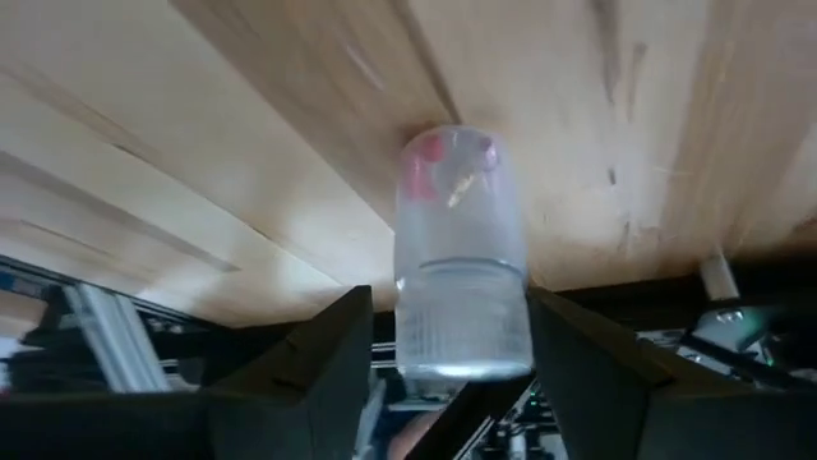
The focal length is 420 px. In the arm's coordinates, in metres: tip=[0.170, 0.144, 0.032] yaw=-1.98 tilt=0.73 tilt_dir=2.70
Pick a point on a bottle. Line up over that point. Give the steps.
Bottle: at (461, 251)
Going straight down, the gripper lands at: (454, 300)
Error right in the picture ≈ 0.001 m
Error up in the picture ≈ 0.010 m
Picture right, in the arm's axes = (cos(yaw), sin(yaw)) = (cos(-1.98), sin(-1.98)) = (-0.398, -0.917)
Picture up, in the arm's axes = (-sin(yaw), cos(yaw)) = (0.917, -0.398)
Move = error right × picture right + error up × picture up = 0.001 × (-0.398, -0.917) + 0.010 × (0.917, -0.398) = (0.009, -0.005) m
Goal = tip + move = (0.170, 0.144) + (0.009, -0.005) = (0.179, 0.139) m
Distance to move = √(0.009² + (-0.005)²) = 0.010 m
Lined up already (within 0.02 m)? 0.010 < 0.02, so yes
